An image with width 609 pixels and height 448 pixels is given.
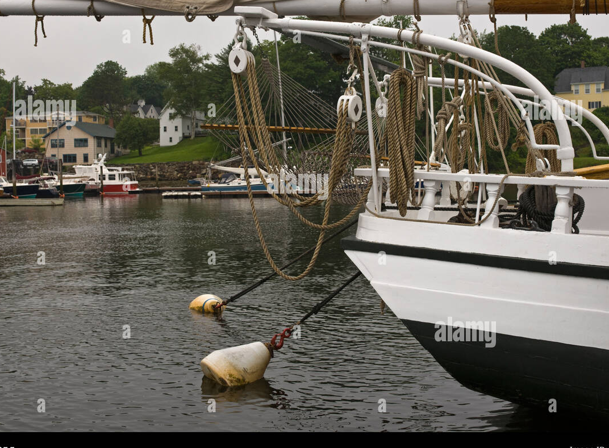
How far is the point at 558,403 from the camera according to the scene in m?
7.83

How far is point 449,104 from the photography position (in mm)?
10187

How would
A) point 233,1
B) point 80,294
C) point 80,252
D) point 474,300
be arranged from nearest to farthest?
point 474,300 → point 233,1 → point 80,294 → point 80,252

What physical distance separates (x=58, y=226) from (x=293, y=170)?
12.4 meters

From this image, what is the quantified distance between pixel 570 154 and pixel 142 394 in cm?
611

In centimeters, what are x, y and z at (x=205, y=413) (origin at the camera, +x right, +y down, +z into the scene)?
(-121, 232, 887)

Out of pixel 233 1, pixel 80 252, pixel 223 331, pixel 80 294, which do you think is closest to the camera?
pixel 233 1

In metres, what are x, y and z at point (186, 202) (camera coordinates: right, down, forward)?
(-9.37, -1.71, 56.95)

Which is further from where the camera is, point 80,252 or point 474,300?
point 80,252

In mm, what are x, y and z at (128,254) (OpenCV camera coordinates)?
(-5863, 1022, 24014)

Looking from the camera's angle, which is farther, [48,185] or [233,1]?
[48,185]

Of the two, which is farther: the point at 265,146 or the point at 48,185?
the point at 48,185

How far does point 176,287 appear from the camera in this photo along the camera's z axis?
1756 cm

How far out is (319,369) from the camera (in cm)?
1060

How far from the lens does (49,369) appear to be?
35.3 feet

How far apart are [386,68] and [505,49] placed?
7095 centimetres

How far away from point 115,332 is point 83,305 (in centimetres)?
280

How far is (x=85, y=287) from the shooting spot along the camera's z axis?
1776cm

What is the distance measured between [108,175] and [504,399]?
67.2 m

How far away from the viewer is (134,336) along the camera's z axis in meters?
12.7

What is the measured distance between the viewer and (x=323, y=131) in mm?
18965

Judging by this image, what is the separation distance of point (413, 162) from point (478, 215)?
100 centimetres

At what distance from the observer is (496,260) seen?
7.43 metres
